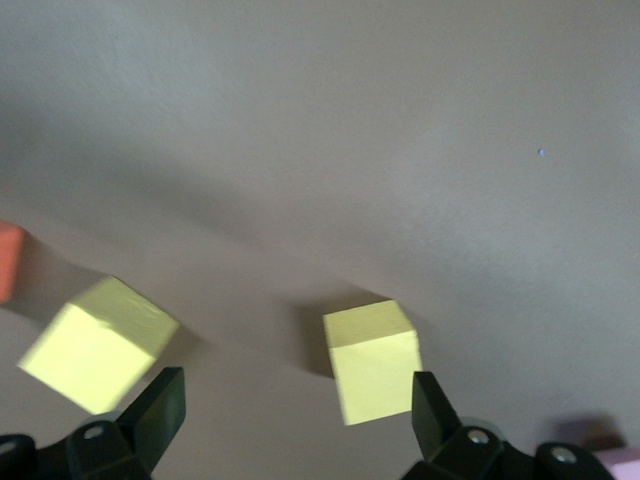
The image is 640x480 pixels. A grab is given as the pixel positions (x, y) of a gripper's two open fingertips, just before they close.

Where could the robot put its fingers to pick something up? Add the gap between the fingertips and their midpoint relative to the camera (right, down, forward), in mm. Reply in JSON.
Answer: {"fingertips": [[321, 369], [422, 345]], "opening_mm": 80, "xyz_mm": [38, 87, 298]}

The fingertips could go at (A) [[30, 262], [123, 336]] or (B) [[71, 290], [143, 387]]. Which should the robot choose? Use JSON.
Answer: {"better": "B", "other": "finger_hits_object"}

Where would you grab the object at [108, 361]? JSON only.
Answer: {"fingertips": [[58, 306], [157, 374]]}

